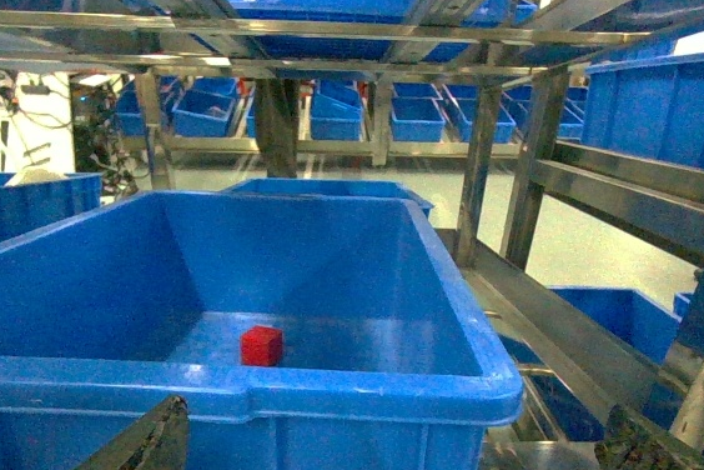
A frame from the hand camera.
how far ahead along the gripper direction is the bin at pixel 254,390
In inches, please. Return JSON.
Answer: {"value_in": 3.3}
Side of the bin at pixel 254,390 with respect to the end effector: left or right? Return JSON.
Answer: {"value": "left"}
